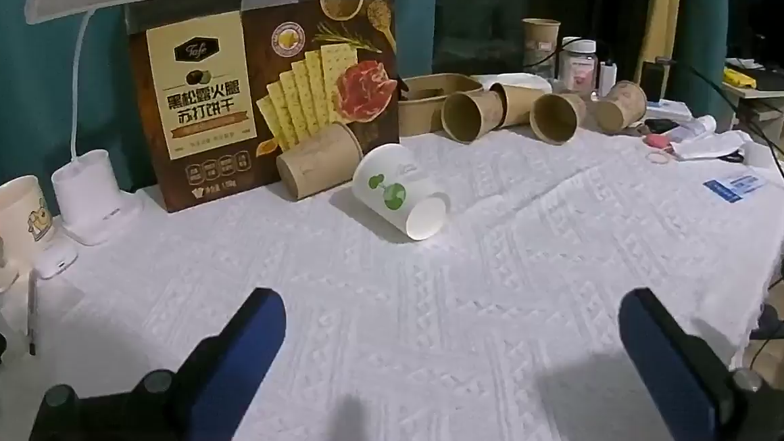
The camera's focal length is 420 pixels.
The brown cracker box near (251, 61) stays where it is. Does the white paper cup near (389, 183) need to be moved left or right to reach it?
left

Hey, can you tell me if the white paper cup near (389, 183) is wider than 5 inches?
no

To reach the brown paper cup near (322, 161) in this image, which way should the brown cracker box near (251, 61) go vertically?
down

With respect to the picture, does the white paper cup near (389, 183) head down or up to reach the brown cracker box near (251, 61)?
up

